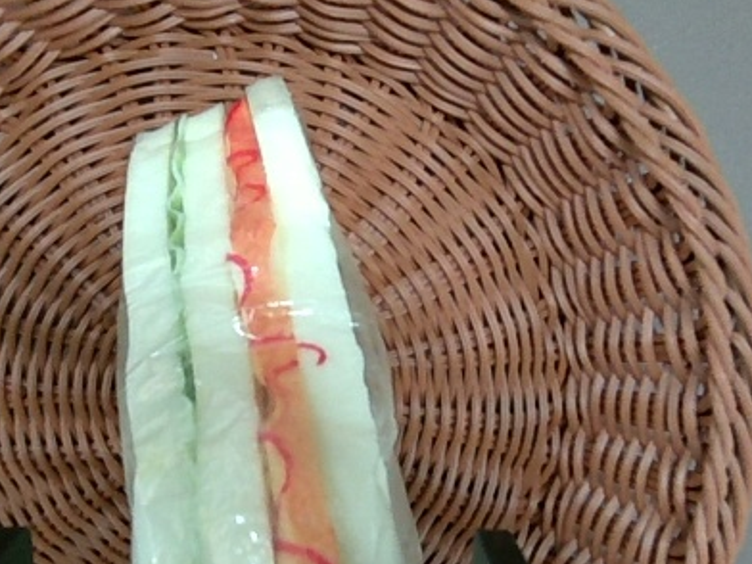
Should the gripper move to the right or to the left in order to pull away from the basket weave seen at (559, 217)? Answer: left
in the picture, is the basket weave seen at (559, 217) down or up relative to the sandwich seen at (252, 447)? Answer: up
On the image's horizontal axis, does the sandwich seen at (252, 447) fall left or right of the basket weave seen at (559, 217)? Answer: left
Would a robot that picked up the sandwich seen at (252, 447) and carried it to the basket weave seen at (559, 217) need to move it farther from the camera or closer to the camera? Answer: farther
